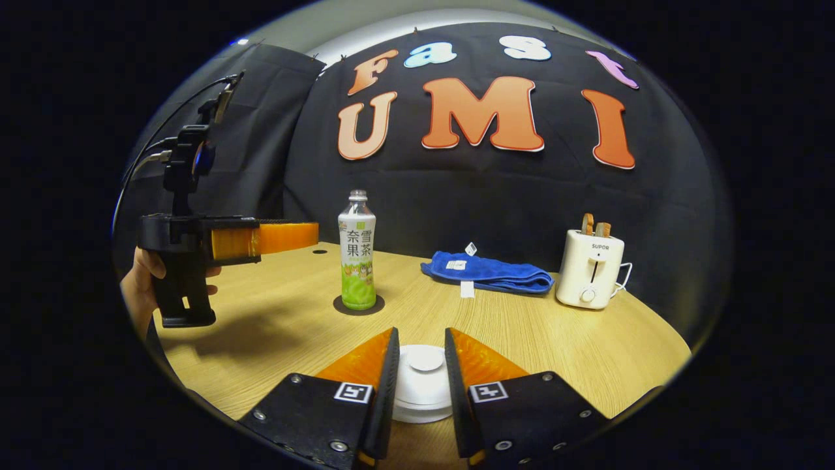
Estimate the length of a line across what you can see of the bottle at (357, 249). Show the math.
Actual size ≈ 5.0 cm
Edges: (340, 249), (373, 249)
Size in the image = 373 - 340 = 33 px
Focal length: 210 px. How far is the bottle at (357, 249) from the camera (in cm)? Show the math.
Depth = focal length · actual size / size in the image = 210 · 5.0 / 33 = 31.8 cm
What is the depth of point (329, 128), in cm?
76.5
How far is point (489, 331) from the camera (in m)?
0.269
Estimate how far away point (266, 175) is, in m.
0.771
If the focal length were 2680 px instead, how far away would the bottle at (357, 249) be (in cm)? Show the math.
Depth = focal length · actual size / size in the image = 2680 · 5.0 / 33 = 406.1 cm
